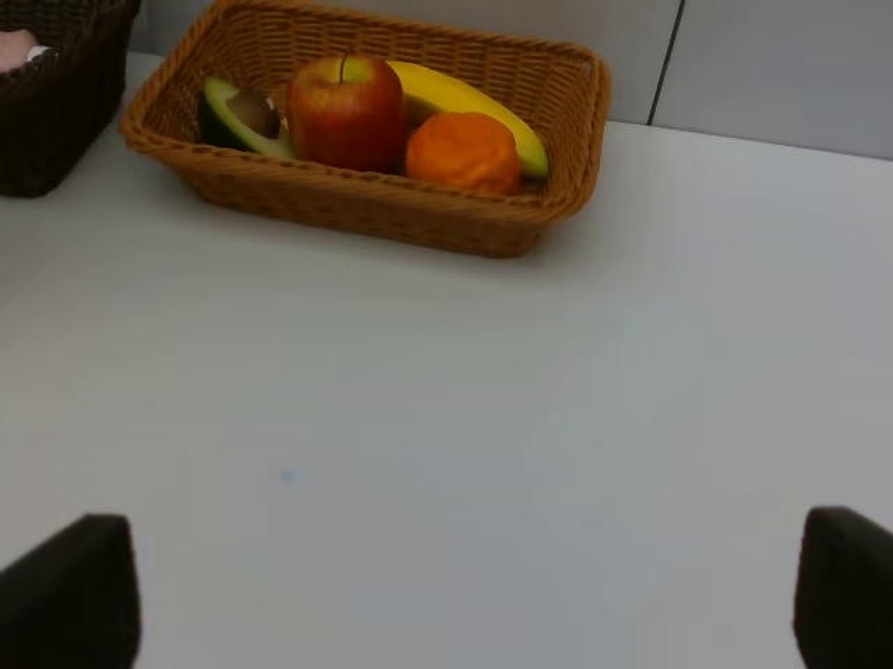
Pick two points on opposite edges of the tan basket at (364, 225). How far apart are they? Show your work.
True span: about 29.4 cm
Opposite edges: (143, 86), (599, 162)
Span in pixels = sqrt((599 - 143)^2 + (162 - 86)^2) = 462 px
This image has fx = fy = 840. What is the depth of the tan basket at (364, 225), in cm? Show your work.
Depth = focal length * true span / span in pixels = 840 * 29.4 / 462 = 53.5 cm
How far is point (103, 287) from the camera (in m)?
0.52
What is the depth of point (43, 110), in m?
0.52
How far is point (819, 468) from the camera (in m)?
0.46
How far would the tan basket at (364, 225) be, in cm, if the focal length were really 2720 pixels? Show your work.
Depth = focal length * true span / span in pixels = 2720 * 29.4 / 462 = 173.1 cm
